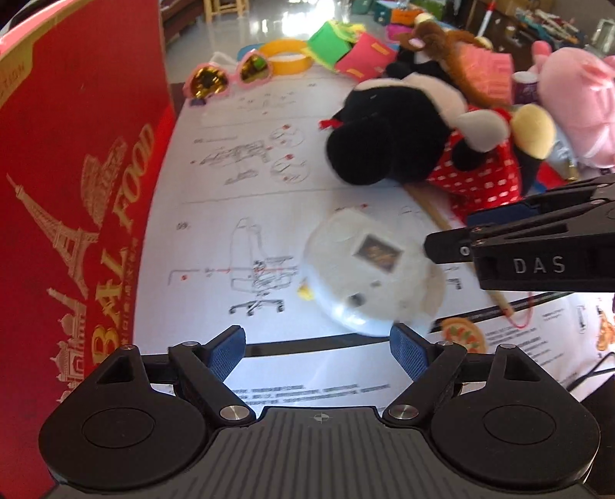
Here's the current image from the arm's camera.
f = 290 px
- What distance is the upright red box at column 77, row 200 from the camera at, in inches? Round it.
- The upright red box at column 77, row 200 sits about 5 inches away.
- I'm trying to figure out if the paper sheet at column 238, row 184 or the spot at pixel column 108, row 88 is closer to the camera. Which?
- The spot at pixel column 108, row 88, I think.
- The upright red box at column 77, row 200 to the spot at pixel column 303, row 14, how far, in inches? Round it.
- About 104 inches.
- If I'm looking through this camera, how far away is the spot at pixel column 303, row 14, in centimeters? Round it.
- It's 177 centimeters away.
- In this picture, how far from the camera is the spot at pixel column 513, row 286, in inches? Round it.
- The spot at pixel column 513, row 286 sits about 3 inches away.
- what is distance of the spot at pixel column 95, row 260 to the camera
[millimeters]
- 155 millimeters, roughly.
